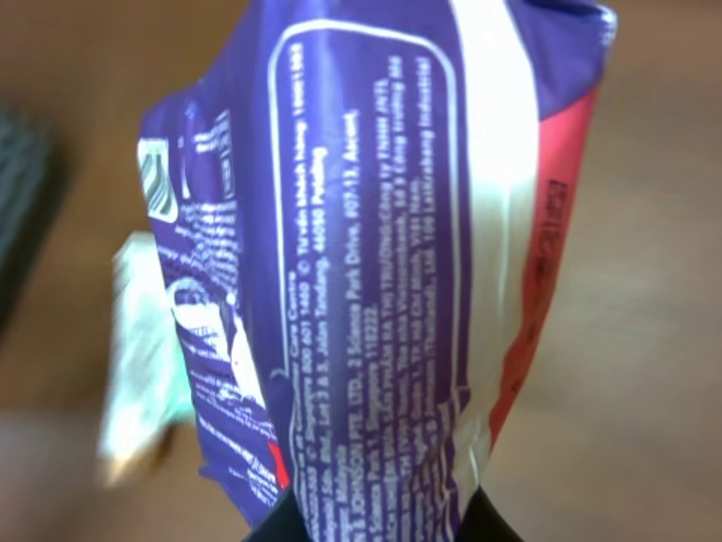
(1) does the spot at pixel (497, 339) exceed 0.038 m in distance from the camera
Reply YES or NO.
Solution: YES
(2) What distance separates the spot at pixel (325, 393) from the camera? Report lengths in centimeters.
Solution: Approximately 6.2 cm
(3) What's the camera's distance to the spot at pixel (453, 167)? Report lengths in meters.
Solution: Approximately 0.063 m
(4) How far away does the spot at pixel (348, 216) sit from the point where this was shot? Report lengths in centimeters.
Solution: Approximately 6.1 cm
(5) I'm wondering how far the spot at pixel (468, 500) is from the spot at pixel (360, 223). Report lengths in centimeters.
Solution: Approximately 4.2 cm
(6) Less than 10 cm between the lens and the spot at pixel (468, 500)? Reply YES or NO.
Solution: YES
